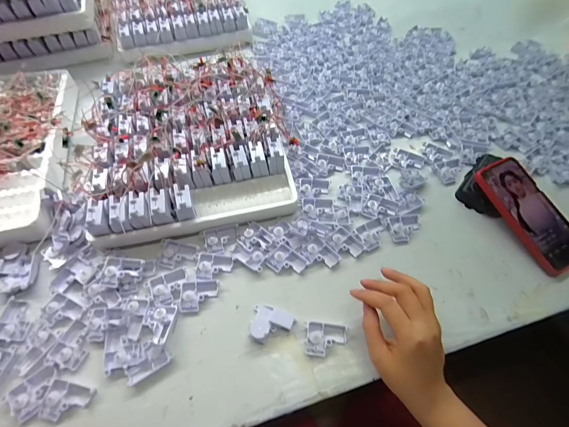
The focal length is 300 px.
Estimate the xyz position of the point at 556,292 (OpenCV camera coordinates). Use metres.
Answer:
(0.341, 0.099, 0.382)

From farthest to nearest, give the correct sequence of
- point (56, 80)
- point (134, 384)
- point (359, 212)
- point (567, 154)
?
point (56, 80)
point (567, 154)
point (359, 212)
point (134, 384)

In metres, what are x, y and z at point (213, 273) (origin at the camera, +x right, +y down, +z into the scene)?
(-0.091, 0.077, 0.391)

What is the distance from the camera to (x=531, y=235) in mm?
401

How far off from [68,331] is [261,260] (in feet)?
0.781

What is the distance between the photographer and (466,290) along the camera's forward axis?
395 mm

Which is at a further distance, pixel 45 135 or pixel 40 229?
pixel 45 135

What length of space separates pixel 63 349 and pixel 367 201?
0.423 metres

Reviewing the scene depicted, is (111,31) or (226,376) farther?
(111,31)

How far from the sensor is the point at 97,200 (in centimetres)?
39.0

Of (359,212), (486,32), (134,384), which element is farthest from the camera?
(486,32)

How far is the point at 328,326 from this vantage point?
35.8 centimetres

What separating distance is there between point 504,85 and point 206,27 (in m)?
0.616

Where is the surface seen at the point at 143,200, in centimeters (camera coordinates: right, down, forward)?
(-17.9, -1.6, 38.7)

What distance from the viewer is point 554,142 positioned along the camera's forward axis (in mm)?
510

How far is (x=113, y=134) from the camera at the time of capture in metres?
0.451

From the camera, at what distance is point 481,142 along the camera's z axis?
1.692 ft

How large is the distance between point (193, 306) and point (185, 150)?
215 mm

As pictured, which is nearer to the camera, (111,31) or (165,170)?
(165,170)

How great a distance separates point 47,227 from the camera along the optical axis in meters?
0.408

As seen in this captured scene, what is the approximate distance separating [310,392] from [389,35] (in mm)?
729

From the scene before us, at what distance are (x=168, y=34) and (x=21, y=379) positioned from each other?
0.622 m

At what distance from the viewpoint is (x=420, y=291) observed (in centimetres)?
32.6
